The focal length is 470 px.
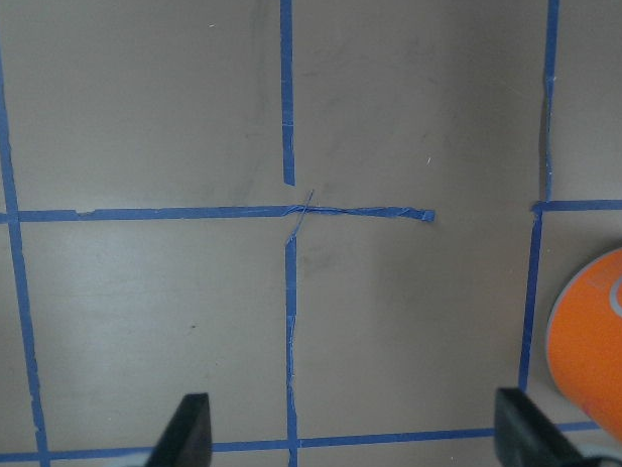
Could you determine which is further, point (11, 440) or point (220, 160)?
point (11, 440)

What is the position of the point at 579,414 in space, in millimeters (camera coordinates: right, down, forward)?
(281, 189, 487)

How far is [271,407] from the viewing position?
1.514ft

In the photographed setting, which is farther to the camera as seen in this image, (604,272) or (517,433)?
(604,272)

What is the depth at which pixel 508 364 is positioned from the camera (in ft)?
1.543

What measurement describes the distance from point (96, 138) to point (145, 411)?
25.9cm

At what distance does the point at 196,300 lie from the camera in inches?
17.17

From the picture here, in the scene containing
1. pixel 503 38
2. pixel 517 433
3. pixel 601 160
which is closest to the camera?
pixel 517 433

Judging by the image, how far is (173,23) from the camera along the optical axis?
0.391 metres

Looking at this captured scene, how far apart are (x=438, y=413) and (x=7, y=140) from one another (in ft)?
1.555

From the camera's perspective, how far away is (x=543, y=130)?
429 millimetres

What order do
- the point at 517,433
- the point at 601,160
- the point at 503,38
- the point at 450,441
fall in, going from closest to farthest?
the point at 517,433, the point at 503,38, the point at 601,160, the point at 450,441

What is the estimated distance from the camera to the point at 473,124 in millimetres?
424

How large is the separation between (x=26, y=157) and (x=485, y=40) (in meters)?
0.412

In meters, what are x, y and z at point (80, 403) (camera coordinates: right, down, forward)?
(-0.220, 0.163, 0.447)

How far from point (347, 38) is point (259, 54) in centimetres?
7.7

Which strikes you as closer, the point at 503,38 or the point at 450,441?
the point at 503,38

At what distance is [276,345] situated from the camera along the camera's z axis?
0.450 metres

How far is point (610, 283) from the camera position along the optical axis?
40.2cm

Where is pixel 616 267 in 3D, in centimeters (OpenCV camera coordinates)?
(27.2, 3.1, 41.3)

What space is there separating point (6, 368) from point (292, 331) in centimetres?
26.9

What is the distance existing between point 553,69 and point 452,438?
1.222 ft

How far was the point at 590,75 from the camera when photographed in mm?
422
